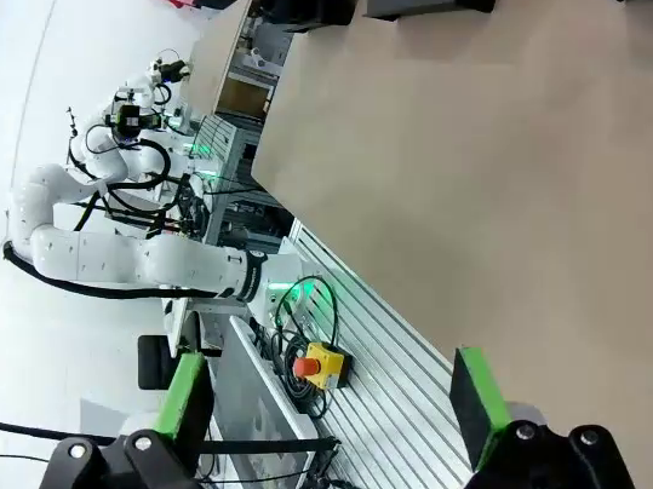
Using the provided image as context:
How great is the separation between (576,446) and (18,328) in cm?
397.1

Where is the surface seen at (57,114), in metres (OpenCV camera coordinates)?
(-2.824, -1.368, 3.876)

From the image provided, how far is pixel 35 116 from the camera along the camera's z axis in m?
3.767

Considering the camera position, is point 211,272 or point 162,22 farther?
point 162,22

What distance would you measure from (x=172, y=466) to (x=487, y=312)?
0.391 metres

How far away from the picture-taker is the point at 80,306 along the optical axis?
3590 millimetres

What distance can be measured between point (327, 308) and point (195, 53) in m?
2.256

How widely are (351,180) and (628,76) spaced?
45.5 centimetres

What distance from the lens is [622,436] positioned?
0.876 ft

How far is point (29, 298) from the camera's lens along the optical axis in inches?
133.24

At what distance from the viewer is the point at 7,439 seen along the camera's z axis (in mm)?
2056

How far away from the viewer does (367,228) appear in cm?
63.3

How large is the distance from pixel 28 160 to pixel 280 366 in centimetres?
429.7

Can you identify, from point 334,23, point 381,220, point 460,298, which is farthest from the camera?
point 334,23

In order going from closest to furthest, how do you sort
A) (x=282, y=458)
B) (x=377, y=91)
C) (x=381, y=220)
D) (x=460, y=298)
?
(x=460, y=298) → (x=381, y=220) → (x=377, y=91) → (x=282, y=458)

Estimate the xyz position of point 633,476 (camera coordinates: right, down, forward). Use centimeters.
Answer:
(23.9, 18.0, 24.6)

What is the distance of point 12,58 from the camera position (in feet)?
11.346

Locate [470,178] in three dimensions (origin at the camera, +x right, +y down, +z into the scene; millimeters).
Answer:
(162, -74, 471)

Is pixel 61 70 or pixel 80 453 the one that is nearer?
pixel 80 453

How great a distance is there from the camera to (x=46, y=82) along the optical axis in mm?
3721

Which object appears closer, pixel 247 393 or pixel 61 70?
pixel 247 393

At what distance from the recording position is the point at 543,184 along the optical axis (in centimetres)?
38.4

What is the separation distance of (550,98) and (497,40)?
120mm
